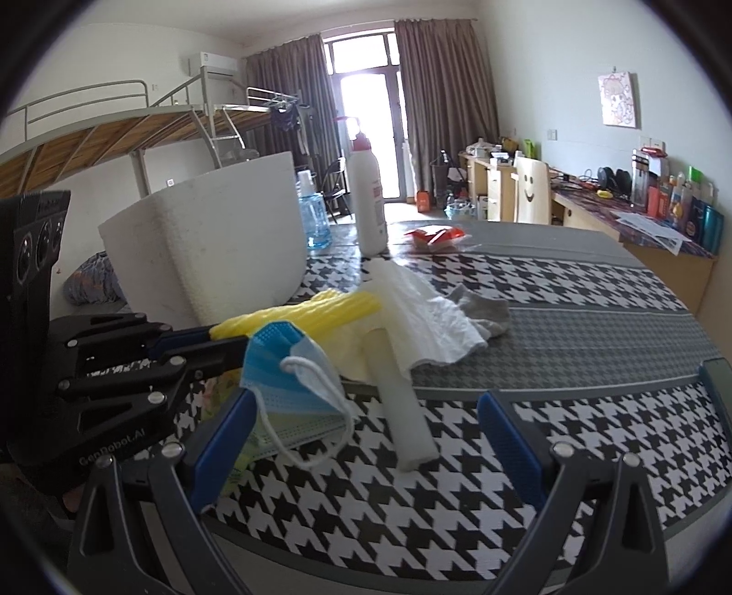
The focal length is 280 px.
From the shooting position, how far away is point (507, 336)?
22.0cm

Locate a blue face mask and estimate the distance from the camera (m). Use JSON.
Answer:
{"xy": [293, 366], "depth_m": 0.127}

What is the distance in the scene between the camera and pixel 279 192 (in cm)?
26.2

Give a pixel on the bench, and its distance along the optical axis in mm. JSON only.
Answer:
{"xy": [572, 330], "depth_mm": 211}

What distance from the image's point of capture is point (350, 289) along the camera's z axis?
12.55 inches

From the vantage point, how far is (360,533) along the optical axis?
110 millimetres

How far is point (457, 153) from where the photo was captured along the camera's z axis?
3080mm

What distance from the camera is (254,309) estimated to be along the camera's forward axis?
0.835ft

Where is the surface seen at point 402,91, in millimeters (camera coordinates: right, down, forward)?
(467, -2869, 2809)

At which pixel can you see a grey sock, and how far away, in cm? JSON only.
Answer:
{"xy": [485, 311], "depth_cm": 23.0}

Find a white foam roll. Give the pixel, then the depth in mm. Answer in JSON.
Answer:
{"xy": [403, 403], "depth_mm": 171}

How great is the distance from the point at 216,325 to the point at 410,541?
0.516ft

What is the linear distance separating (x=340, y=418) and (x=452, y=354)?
90mm

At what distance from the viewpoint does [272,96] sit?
2.37m

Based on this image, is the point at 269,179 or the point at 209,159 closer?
the point at 269,179

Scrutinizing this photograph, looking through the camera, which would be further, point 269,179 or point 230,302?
point 269,179

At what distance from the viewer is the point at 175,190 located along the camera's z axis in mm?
150

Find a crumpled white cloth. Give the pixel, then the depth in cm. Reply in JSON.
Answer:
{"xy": [426, 311], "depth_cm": 22.2}

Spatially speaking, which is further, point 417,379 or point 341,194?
point 341,194

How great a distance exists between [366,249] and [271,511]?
334 mm

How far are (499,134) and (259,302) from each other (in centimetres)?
382.9

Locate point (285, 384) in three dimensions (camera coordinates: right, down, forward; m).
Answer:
(-0.040, 0.036, 0.132)
